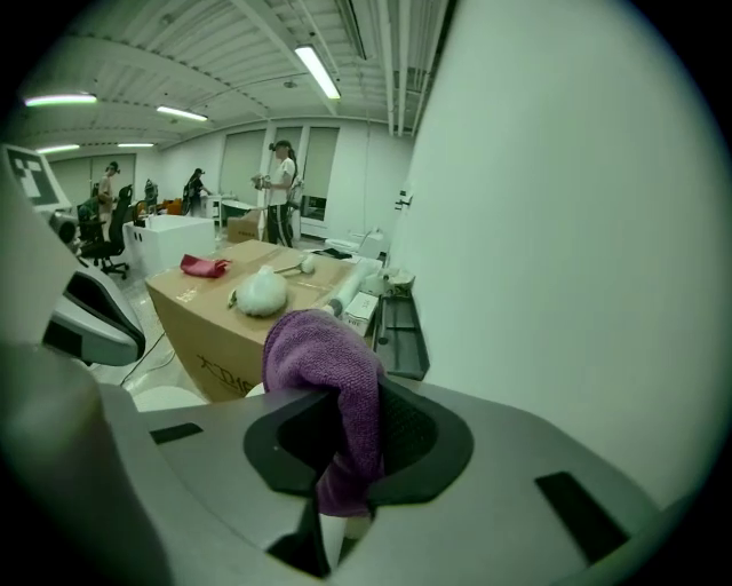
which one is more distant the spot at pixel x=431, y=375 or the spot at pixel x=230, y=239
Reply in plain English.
the spot at pixel x=230, y=239

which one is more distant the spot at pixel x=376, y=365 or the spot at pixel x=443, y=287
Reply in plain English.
the spot at pixel x=443, y=287

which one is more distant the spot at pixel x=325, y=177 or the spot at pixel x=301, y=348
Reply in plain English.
the spot at pixel x=325, y=177

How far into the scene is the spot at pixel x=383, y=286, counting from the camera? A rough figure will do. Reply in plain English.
Approximately 55 centimeters.

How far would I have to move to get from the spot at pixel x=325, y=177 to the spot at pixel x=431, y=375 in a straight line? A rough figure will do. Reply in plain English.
Looks like 406 centimeters.

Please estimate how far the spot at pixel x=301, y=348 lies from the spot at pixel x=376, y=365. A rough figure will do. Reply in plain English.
I'd say 5 centimeters.

